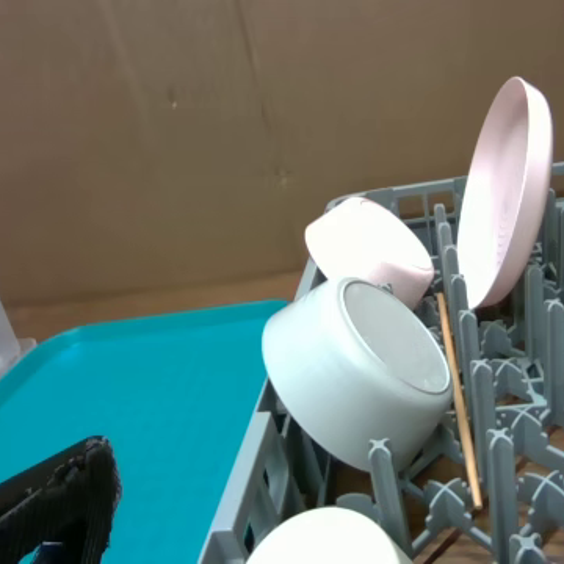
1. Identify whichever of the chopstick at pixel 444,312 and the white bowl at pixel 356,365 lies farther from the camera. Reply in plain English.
As for the chopstick at pixel 444,312 and the white bowl at pixel 356,365, the farther away is the chopstick.
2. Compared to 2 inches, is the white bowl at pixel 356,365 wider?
yes
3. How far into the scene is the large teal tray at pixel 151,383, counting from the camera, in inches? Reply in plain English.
Seen from the camera, the large teal tray at pixel 151,383 lies at a depth of 18.7 inches.
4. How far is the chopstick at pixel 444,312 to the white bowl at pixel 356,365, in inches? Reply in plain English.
The vector from the chopstick at pixel 444,312 to the white bowl at pixel 356,365 has a length of 8.1 inches.
